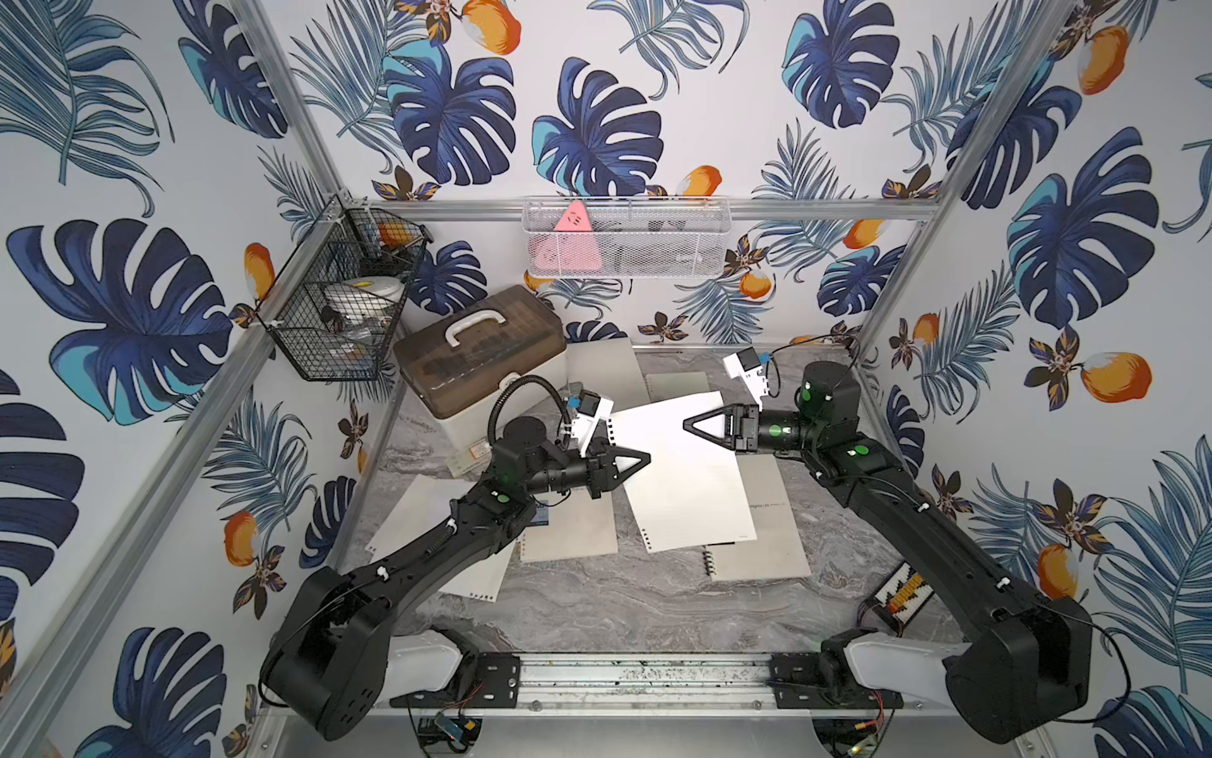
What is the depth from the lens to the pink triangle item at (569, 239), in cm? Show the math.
Real size ≈ 12.3 cm
Opposite edges: (569, 206), (569, 272)
Apparent size = 272 − 206 = 66 px
Focal length ≈ 470 px
Distance from the camera = focal length × real size / apparent size = 470 × 12.3 / 66 = 87.6 cm
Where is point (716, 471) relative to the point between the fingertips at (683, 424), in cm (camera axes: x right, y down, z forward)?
4.7, 6.8, -0.6
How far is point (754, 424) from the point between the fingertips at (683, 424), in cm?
10.7
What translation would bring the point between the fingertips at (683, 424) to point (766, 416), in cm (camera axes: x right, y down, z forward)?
10.7, -1.2, -4.2
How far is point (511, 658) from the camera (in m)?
0.788
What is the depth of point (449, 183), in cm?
92.7
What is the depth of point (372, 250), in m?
1.012
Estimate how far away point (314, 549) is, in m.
0.883
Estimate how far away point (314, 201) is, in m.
0.888
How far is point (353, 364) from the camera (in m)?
0.772
